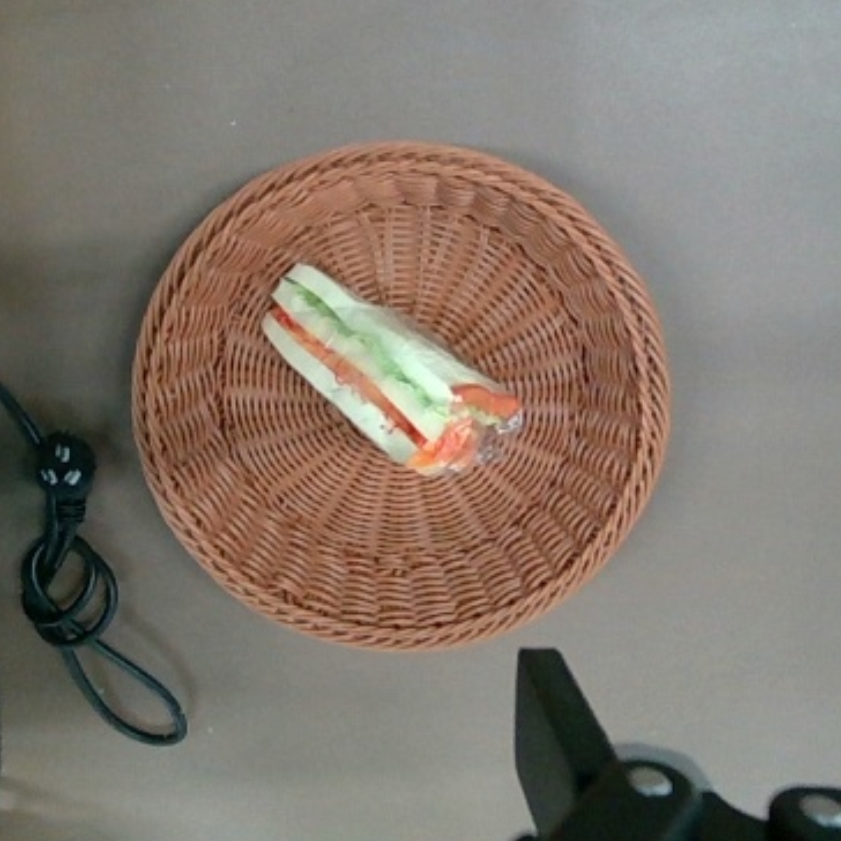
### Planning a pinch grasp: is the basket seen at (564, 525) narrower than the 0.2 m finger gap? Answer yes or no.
No.

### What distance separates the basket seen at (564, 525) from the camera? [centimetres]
Roughly 52.5 cm.

